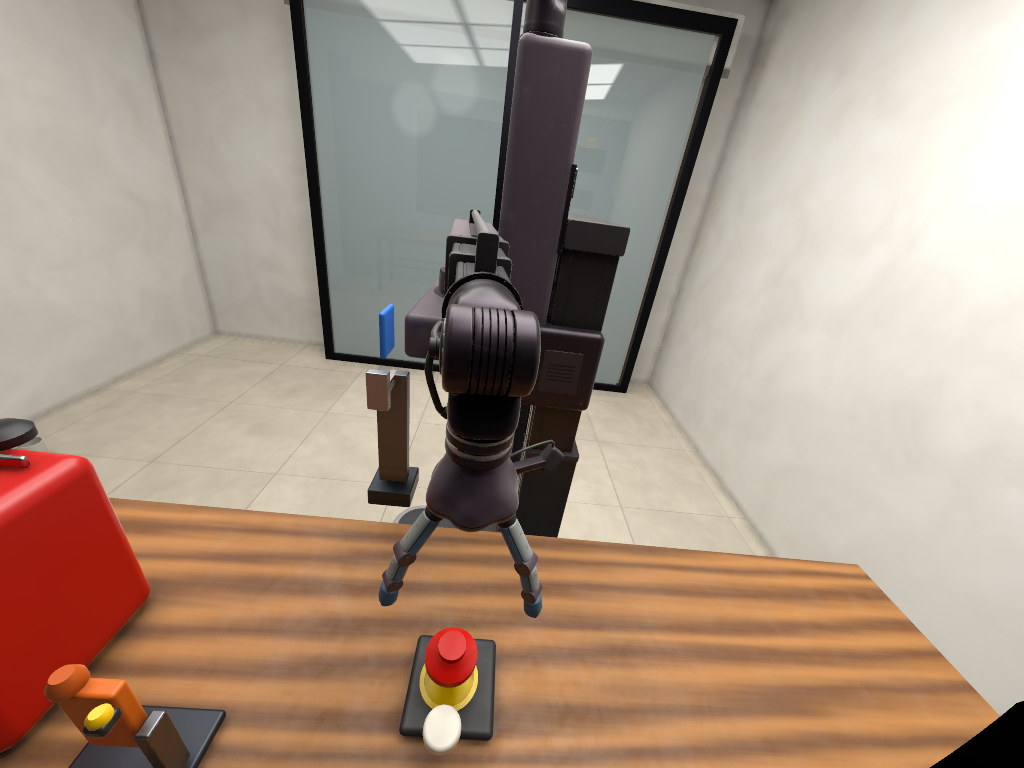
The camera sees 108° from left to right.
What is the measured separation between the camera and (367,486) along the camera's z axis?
1.910 meters

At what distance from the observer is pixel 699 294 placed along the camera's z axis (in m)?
2.794

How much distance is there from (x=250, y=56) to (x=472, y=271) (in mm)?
3289

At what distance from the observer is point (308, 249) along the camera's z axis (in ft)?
9.766

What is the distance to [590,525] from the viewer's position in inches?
73.59

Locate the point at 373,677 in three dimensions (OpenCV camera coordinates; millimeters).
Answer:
(-195, 413, 528)

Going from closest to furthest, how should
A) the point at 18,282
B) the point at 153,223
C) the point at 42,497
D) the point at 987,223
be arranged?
1. the point at 42,497
2. the point at 987,223
3. the point at 18,282
4. the point at 153,223

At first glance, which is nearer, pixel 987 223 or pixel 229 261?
pixel 987 223

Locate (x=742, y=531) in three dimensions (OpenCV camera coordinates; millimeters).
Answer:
(1207, 772, 1967)

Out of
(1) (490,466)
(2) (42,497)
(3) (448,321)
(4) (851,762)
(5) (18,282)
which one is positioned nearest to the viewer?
(3) (448,321)

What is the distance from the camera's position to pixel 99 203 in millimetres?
2239

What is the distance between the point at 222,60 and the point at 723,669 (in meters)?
3.868

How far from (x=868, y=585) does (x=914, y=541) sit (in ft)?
2.567

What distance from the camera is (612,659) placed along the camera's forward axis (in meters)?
0.590

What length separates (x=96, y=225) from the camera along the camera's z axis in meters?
2.236

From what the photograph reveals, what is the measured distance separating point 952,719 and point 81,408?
11.661 feet

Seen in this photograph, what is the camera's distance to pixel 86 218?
2179 mm

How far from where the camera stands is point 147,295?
261.1cm

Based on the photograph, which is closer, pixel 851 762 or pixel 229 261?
pixel 851 762

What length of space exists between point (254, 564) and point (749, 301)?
2.564 meters

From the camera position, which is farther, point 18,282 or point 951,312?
point 18,282

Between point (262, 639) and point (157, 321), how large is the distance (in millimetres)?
3184

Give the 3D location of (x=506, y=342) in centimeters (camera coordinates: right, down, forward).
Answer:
(-0.4, -2.9, 26.6)
